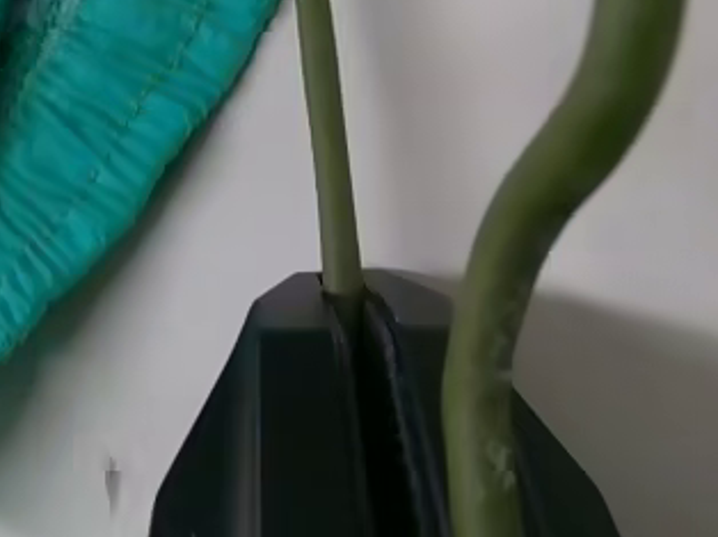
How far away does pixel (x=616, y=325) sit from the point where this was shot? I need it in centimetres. About 9 centimetres.
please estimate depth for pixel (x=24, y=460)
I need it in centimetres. That's 12 centimetres.
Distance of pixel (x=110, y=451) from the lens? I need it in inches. I'd estimate 4 inches.
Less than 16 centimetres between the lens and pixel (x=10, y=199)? Yep
